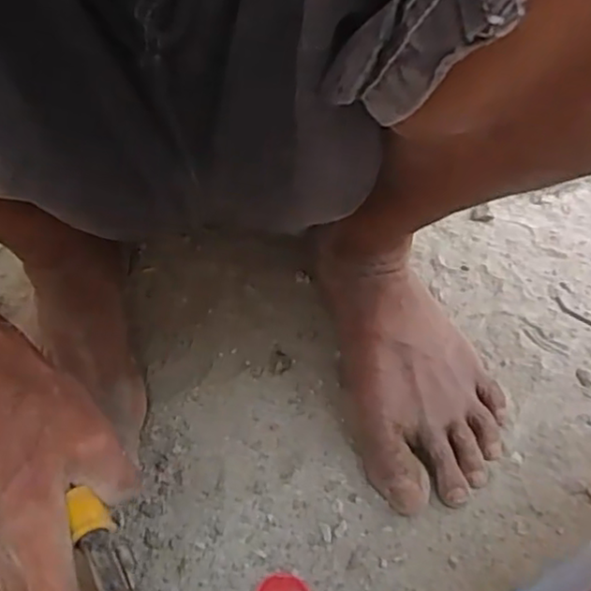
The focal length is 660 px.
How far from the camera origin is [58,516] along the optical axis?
26.1 cm

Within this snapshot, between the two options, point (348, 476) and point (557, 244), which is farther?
point (557, 244)

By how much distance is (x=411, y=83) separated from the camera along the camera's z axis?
0.176 m

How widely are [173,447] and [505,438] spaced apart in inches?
8.23

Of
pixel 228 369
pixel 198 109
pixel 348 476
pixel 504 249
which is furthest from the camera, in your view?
pixel 504 249

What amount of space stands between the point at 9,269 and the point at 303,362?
246mm

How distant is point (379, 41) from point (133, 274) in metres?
0.361

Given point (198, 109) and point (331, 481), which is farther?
point (331, 481)

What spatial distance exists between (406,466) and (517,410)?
94 millimetres

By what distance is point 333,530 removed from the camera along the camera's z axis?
37.9 centimetres

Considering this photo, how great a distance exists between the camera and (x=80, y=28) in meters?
0.250

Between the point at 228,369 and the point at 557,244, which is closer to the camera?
the point at 228,369

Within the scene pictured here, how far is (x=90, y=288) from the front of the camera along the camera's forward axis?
420 millimetres

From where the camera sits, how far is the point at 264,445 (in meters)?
0.418

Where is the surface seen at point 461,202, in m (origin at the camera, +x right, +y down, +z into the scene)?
(0.075, -0.041, 0.313)

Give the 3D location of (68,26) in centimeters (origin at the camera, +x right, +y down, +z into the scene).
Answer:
(-8.3, -9.8, 24.6)

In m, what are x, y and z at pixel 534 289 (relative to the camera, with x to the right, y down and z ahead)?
(0.175, -0.003, 0.507)

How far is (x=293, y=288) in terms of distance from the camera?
0.500 metres

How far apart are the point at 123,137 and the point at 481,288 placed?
1.003ft

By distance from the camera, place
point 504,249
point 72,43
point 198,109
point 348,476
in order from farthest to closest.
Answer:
point 504,249 → point 348,476 → point 198,109 → point 72,43

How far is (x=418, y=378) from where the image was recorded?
41.4cm

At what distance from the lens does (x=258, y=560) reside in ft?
1.212

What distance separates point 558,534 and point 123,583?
0.849 feet
